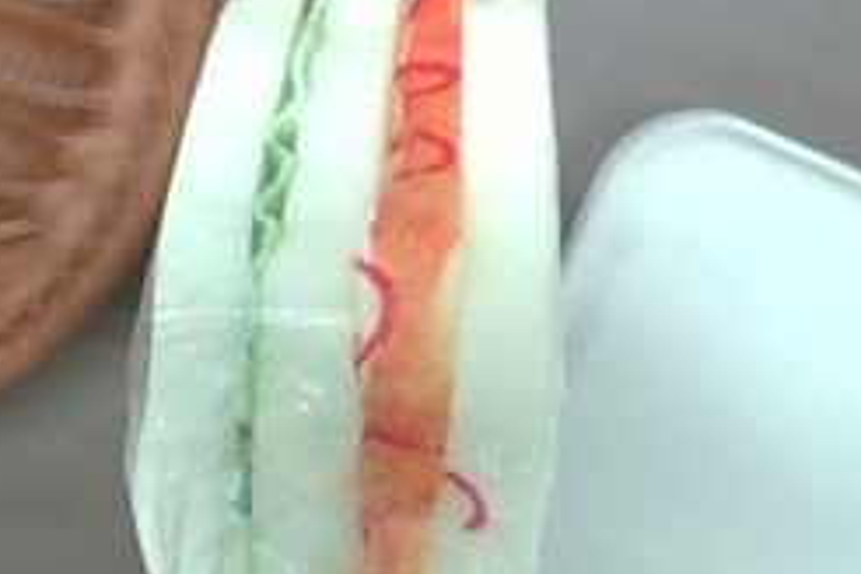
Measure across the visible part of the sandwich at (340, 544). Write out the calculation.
Physical size: about 4.2 cm
Edges: (141, 544), (537, 544)
Size in the image = 537 - 141 = 396 px
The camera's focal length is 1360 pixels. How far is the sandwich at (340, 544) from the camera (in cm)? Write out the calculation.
Depth = focal length * physical size / size in the image = 1360 * 4.2 / 396 = 14.4 cm
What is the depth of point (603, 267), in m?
0.419
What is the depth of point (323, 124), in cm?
17.4
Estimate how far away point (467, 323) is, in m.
0.155
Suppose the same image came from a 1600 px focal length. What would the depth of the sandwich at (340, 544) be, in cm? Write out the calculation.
Depth = focal length * physical size / size in the image = 1600 * 4.2 / 396 = 17.0 cm
